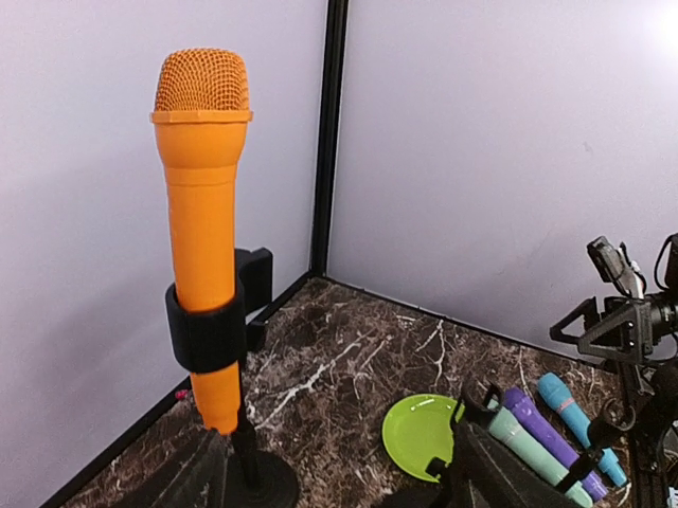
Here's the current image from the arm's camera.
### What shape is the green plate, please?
The green plate is round.

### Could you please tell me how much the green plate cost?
Sorry, the photo can't show that.

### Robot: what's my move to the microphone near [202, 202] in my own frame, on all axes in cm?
6.1 centimeters left / 4.5 centimeters up / 9.2 centimeters forward.

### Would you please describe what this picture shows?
An orange toy-like microphone is held upright in a black stand on a dark marbled surface, with a green plate, purple, blue and pale green microphone-like objects, and black robotic grippers nearby.

